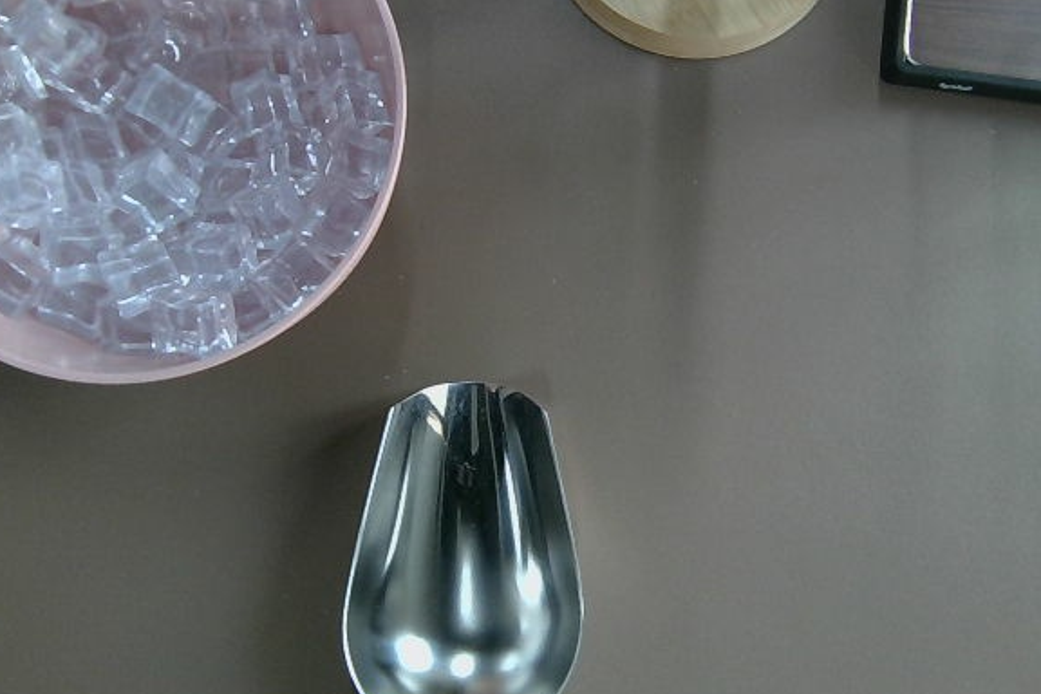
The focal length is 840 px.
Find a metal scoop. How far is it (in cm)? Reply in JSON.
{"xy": [463, 600], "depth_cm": 35.2}
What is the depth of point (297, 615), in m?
0.37
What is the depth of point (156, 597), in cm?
37.3
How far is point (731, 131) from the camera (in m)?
0.40
